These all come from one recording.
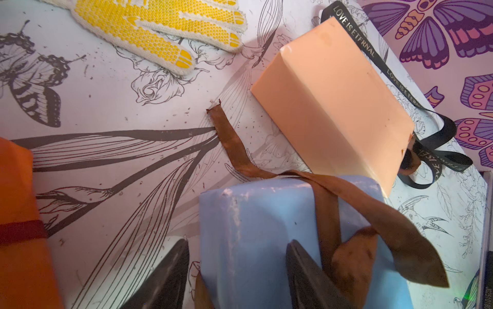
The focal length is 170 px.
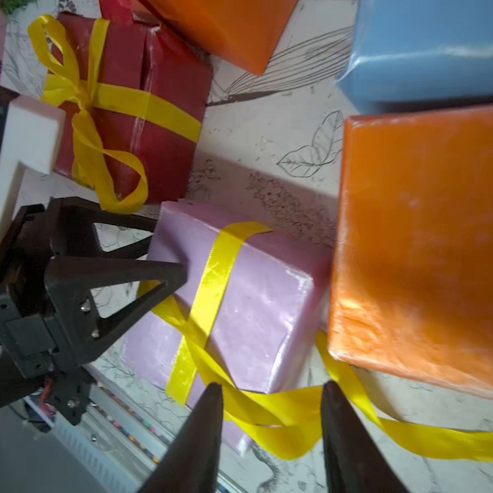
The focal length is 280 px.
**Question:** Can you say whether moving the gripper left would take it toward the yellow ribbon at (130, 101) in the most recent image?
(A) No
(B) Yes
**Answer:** B

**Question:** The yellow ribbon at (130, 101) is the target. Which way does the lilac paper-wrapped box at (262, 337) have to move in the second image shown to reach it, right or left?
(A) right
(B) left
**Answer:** B

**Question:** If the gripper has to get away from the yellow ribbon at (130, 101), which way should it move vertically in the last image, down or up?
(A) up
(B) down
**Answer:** B

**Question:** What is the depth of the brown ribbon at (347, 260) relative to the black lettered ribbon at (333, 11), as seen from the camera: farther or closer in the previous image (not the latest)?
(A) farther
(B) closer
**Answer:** B

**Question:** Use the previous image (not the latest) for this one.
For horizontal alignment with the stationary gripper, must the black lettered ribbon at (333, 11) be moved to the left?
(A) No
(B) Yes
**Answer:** B

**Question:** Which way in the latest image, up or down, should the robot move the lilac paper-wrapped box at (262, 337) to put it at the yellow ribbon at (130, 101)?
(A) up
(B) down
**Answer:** A

